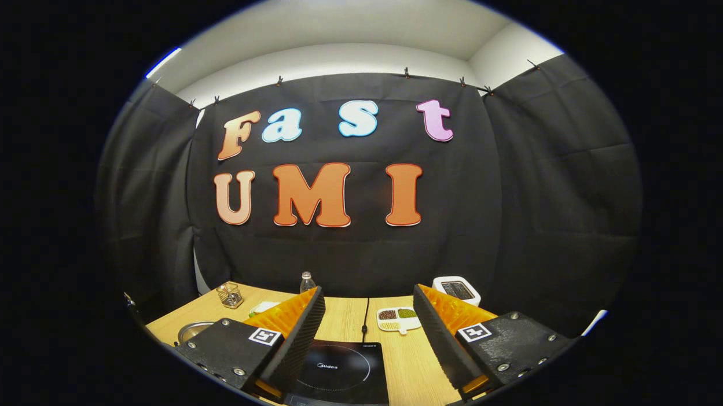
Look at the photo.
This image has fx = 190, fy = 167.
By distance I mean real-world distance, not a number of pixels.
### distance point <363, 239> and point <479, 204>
Approx. 58.4 cm

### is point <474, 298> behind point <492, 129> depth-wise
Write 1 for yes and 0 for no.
0

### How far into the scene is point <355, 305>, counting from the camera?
Approx. 64.6 cm

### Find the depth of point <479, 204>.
Approx. 76.2 cm

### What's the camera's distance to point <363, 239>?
Approx. 77.1 cm

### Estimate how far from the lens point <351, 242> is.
Approx. 77.2 cm

